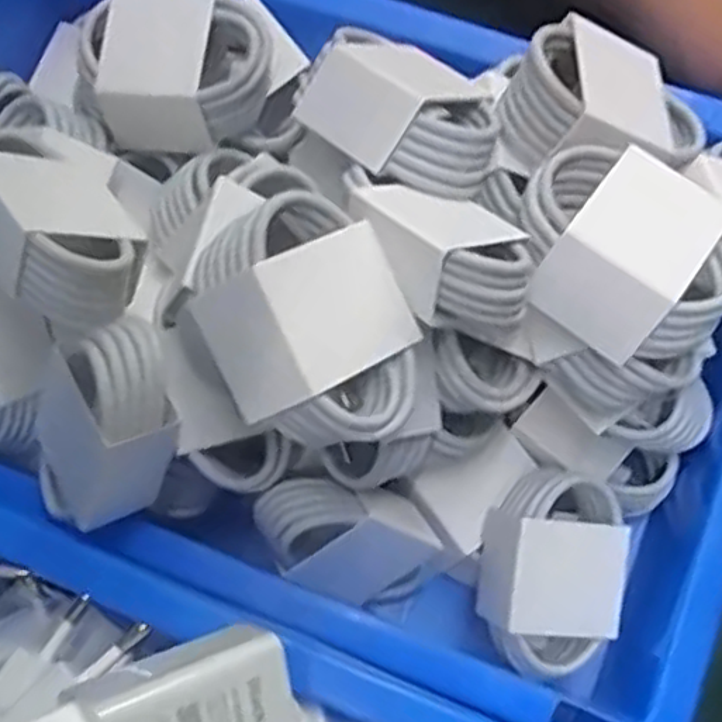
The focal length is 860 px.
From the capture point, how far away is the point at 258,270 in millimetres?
210

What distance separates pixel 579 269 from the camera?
0.240 metres

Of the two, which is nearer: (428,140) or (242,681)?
(242,681)

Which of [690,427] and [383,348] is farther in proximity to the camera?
[690,427]

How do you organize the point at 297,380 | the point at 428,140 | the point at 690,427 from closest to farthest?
the point at 297,380 → the point at 428,140 → the point at 690,427

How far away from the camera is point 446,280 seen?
0.729ft

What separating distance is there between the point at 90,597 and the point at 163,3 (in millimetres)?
184

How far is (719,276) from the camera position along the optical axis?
0.808ft

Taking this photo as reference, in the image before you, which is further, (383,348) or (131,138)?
(131,138)

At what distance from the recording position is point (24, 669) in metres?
0.209

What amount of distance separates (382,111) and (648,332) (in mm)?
96

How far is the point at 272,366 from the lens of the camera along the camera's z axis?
0.215m

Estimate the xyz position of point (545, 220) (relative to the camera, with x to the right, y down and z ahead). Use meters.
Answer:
(0.051, -0.039, 0.245)

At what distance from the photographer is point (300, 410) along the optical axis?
0.216 metres

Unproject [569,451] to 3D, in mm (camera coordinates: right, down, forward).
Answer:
(70, 30, 289)

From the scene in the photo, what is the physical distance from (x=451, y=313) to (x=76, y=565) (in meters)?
0.120

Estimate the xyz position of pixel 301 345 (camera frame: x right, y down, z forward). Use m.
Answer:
(-0.015, -0.004, 0.211)

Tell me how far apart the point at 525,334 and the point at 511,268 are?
0.041 m

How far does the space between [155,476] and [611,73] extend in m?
0.185

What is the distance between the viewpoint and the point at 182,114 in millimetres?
274

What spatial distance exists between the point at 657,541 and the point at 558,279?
0.114 meters

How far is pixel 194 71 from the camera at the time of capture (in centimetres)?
26.9

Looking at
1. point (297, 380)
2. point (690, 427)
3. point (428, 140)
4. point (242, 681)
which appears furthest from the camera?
point (690, 427)
